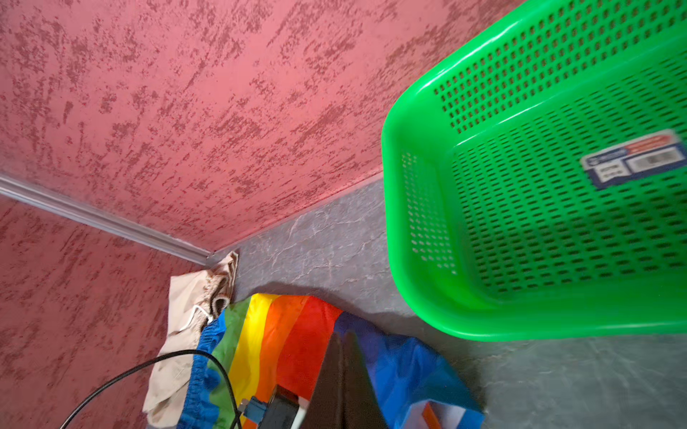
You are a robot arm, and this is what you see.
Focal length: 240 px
Q: Lateral shift needed to align the end effector with the green perforated basket at [483, 326] (mm)? Just the number. Positive means right.
A: 87
Q: Is the rainbow shorts at [283, 334] left or right of the gripper, and by how much (mm)? Just the number. Use signs: + is right.
A: -74
Q: Could you estimate how far the rainbow shorts at [283, 334] is from the camera (mm)? Just the number.
A: 332
Q: Project the fingertip-to-green perforated basket at [483, 326] vector onto the approach axis: how long is it (mm)? Just the number.
A: 35
